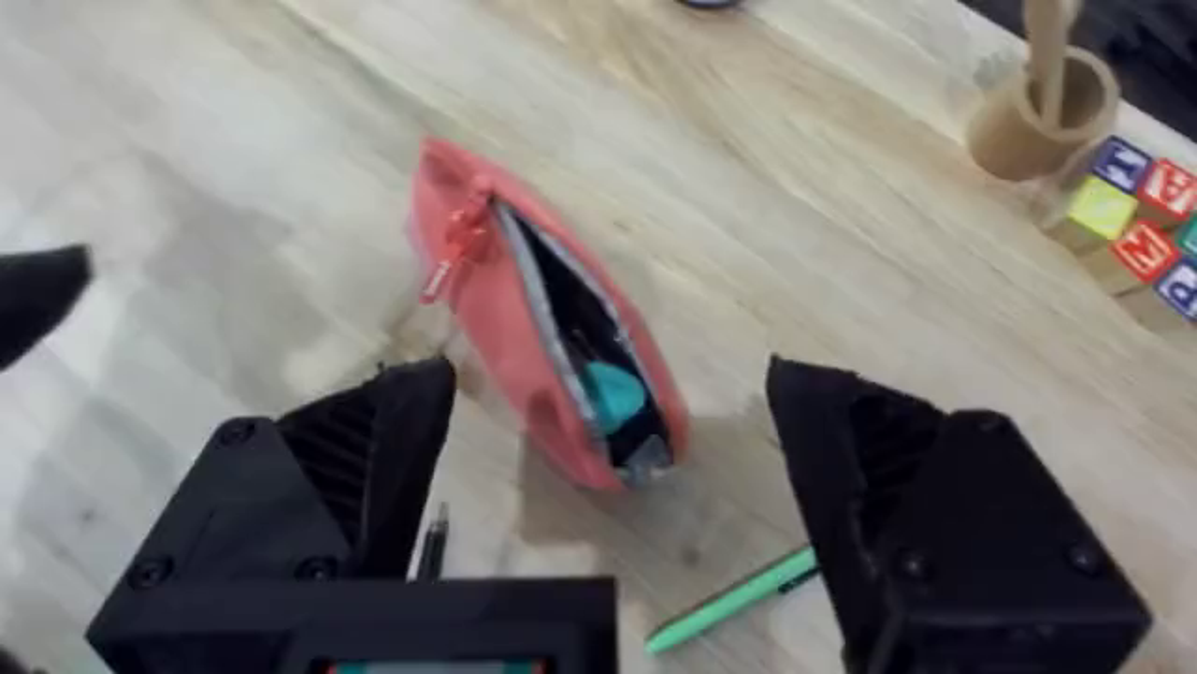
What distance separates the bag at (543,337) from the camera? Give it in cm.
33.8 cm
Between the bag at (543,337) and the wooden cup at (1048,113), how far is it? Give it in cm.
31.6 cm
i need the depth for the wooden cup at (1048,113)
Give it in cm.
39.1 cm
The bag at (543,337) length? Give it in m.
0.219 m
